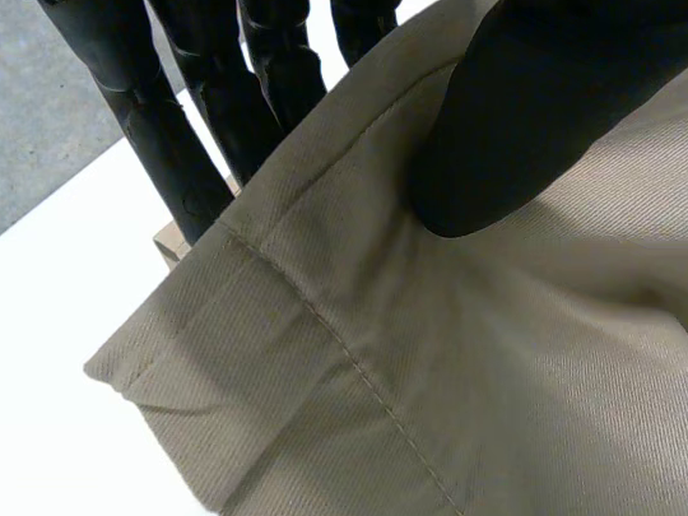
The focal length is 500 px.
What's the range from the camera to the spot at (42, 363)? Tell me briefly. Around 37.6 centimeters.
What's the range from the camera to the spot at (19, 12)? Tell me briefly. Around 53.5 centimeters.
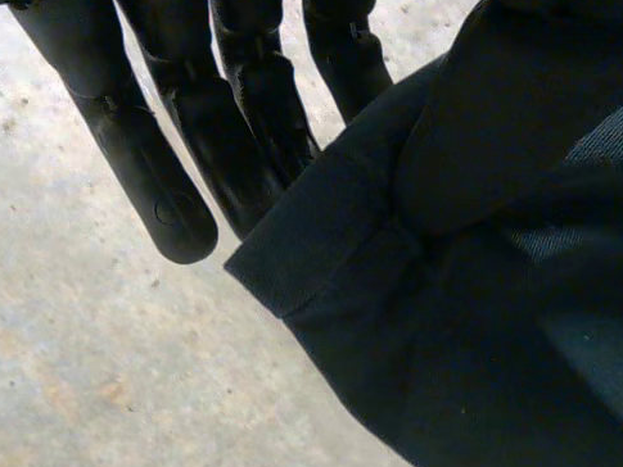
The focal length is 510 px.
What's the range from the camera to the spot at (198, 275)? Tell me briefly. Around 68.1 centimeters.
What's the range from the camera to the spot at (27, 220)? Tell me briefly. Around 64.5 centimeters.
